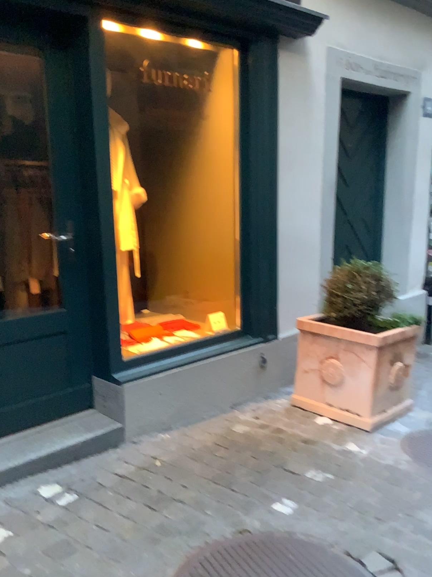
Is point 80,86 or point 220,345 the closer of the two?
point 80,86

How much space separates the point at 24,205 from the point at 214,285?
4.70 ft

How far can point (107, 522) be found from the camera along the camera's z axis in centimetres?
223

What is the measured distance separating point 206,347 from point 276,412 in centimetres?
60

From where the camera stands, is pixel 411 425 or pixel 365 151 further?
pixel 365 151

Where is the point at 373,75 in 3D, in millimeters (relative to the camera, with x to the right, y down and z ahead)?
(1167, -1573, 4249)

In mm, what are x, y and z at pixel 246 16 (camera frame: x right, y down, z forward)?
(167, -1454, 3081)

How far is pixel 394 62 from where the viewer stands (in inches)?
174

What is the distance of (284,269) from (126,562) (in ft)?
7.14

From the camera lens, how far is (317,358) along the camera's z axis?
11.3 feet

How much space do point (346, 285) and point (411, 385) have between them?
3.75 ft

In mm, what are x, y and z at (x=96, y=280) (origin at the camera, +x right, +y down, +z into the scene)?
(-615, -42, 2935)

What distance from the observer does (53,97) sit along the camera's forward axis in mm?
2824

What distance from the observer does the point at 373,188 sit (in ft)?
15.8

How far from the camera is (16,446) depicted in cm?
270

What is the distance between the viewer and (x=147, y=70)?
2.90 m

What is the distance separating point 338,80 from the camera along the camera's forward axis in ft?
13.2

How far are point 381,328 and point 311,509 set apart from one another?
126 centimetres

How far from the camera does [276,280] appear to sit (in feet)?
11.9

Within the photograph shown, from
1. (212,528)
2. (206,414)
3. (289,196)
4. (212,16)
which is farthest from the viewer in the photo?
(289,196)

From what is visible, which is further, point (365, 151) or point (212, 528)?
point (365, 151)

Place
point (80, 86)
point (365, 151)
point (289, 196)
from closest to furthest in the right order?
point (80, 86), point (289, 196), point (365, 151)

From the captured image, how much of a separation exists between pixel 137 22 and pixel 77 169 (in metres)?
0.77
